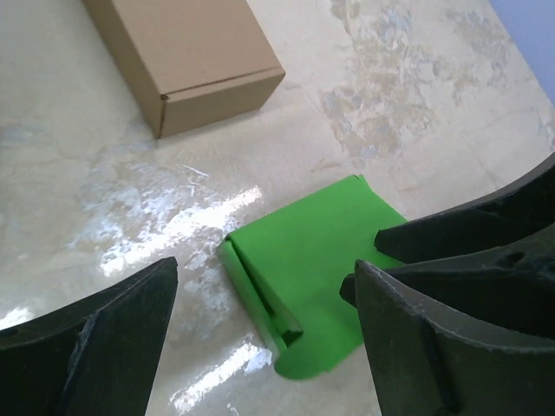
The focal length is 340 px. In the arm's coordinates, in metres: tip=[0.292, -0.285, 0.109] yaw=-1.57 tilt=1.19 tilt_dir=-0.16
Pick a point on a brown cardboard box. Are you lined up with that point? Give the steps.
Brown cardboard box: pixel (199, 65)
Going straight down, the gripper lands at: (217, 286)
Gap right in the picture ≈ -0.031 m
Gap up in the picture ≈ 0.131 m
Picture right, in the arm's axes = (cos(yaw), sin(yaw)) = (cos(-1.57), sin(-1.57)) = (0.001, -1.000)
Picture up, in the arm's axes = (-sin(yaw), cos(yaw)) = (1.000, 0.001)
Move = gap right × picture right + gap up × picture up = -0.031 × (0.001, -1.000) + 0.131 × (1.000, 0.001) = (0.131, 0.031) m
Target = tip + move = (0.292, -0.285) + (0.131, 0.031) = (0.423, -0.254) m
Distance to move = √(0.131² + 0.031²) = 0.135 m
Lined up (within 0.02 m)? 0.135 ≥ 0.02, so no
